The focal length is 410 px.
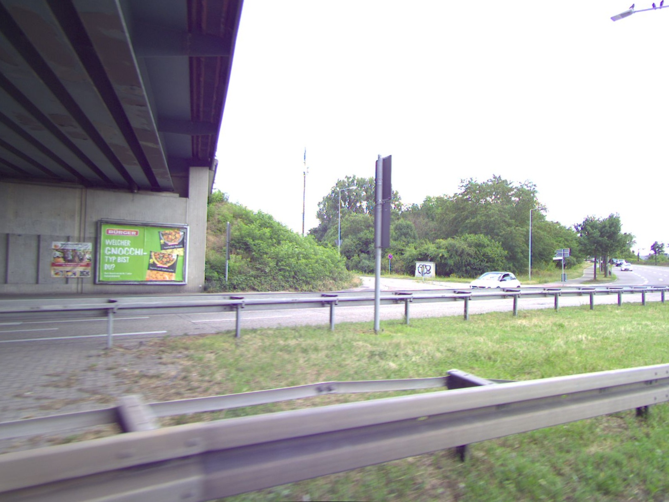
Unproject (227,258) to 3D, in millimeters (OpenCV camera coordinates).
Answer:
(-5827, 385, 22267)

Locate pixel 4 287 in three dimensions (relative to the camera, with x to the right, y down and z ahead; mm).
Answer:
(-13572, 1438, 16766)

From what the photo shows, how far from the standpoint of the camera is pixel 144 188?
19.9 meters

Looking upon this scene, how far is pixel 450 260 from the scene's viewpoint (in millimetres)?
52371

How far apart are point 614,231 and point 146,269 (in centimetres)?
5239

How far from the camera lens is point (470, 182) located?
66647mm

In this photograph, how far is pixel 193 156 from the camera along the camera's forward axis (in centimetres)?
2077

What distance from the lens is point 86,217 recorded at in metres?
18.2

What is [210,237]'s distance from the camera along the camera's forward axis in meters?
25.4

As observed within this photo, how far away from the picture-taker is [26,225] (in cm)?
1715

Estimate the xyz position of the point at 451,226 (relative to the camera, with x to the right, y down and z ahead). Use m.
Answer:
(18.66, -3.76, 65.74)

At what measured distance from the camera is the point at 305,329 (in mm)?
8014

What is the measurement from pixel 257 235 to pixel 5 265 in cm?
1266

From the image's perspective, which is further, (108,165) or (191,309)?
(108,165)

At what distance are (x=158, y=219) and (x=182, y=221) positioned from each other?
1.08m

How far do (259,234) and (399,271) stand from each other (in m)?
34.4

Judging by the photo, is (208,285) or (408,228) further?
(408,228)

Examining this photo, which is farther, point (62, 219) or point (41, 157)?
point (62, 219)

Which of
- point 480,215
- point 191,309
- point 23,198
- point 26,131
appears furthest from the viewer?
point 480,215

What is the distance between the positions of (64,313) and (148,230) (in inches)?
542

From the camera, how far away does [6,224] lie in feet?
55.3

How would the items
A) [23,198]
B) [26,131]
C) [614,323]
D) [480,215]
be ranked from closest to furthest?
[614,323] → [26,131] → [23,198] → [480,215]

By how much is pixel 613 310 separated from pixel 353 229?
55.9 m
